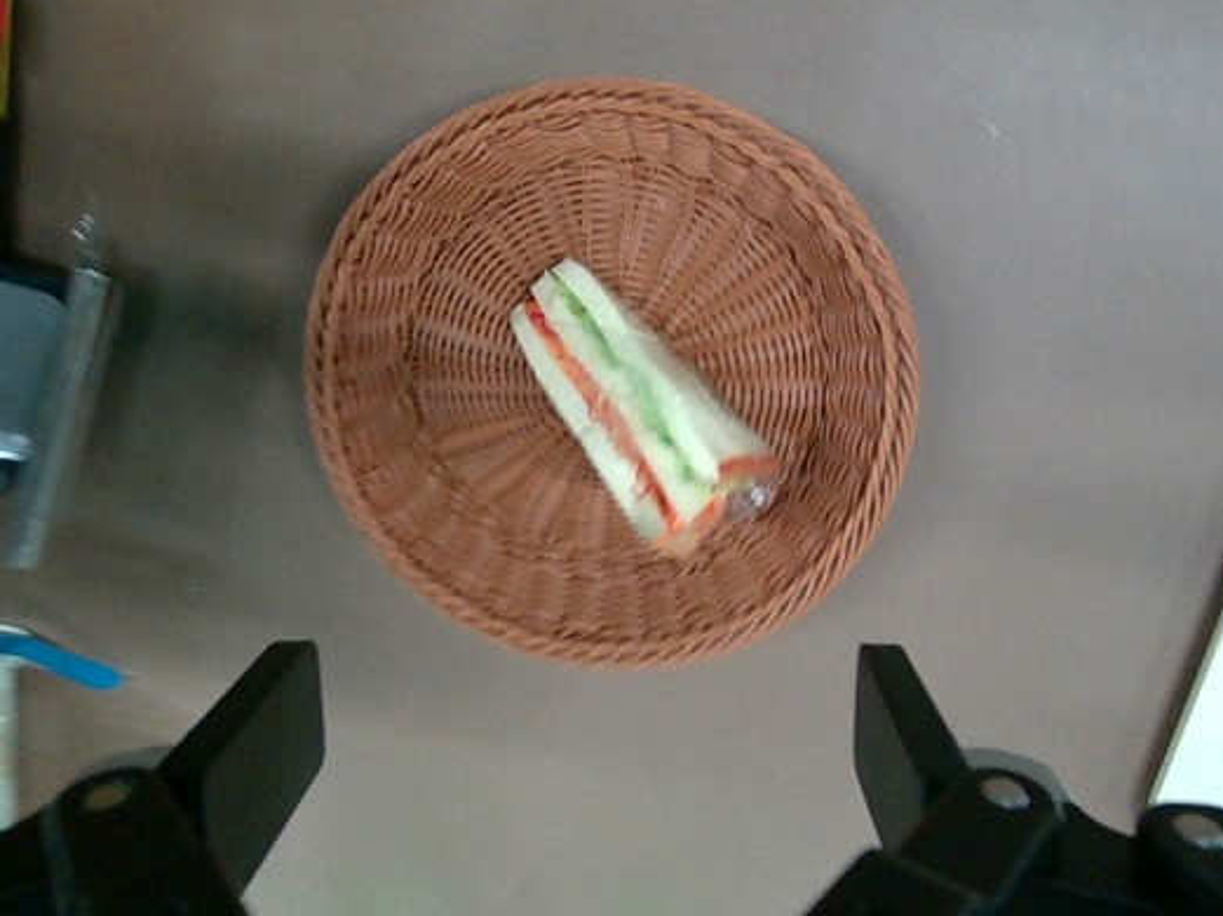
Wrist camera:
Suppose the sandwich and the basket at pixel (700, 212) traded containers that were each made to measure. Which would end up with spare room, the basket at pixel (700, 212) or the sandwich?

The sandwich

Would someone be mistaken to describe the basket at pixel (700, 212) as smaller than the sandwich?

Yes

